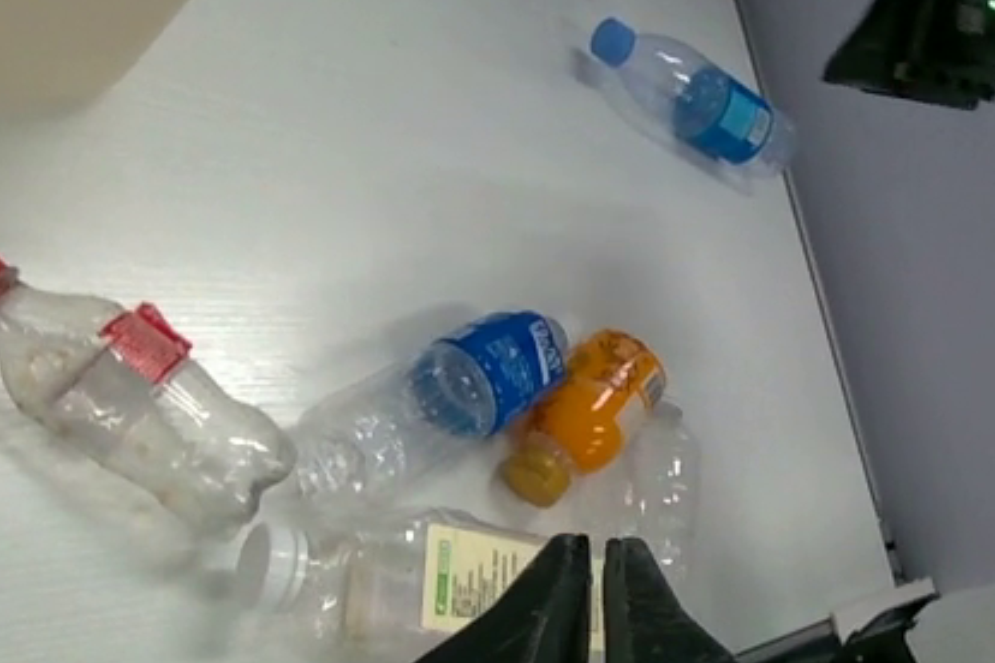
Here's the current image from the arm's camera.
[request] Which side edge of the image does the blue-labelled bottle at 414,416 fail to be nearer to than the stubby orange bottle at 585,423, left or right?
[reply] Right.
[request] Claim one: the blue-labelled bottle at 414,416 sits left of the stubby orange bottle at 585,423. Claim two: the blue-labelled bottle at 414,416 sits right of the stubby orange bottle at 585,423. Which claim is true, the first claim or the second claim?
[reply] The first claim.
